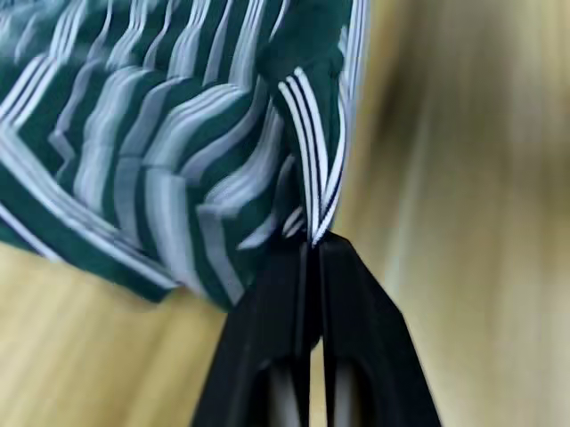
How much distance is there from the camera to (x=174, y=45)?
0.157 m

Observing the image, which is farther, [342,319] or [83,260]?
[83,260]

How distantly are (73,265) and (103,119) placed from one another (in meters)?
0.074

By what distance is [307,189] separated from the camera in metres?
0.086

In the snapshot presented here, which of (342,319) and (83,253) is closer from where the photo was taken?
(342,319)

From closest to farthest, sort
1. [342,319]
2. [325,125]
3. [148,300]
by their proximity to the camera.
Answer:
[342,319]
[325,125]
[148,300]

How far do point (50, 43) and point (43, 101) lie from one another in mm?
44

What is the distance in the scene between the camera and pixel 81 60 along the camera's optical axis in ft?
0.494

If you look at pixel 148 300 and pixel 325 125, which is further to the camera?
pixel 148 300

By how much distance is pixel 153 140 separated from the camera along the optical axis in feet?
0.436

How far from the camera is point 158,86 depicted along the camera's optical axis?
14.5cm

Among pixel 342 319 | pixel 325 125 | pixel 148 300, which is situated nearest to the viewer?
pixel 342 319

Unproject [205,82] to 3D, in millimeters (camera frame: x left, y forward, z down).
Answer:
(48, 148, -80)

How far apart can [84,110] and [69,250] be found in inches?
2.87

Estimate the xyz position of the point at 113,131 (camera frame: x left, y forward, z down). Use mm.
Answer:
(90, 135, -48)

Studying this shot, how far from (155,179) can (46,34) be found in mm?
127

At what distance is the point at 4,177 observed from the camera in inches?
5.21

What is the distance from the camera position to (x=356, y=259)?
7.3 centimetres

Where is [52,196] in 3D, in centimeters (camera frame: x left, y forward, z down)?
(11.5, 12.9, -1.5)

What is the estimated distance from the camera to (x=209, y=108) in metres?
0.141

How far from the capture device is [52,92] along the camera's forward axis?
143 millimetres

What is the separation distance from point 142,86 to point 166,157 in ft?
0.158

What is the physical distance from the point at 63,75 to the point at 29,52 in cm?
3.2
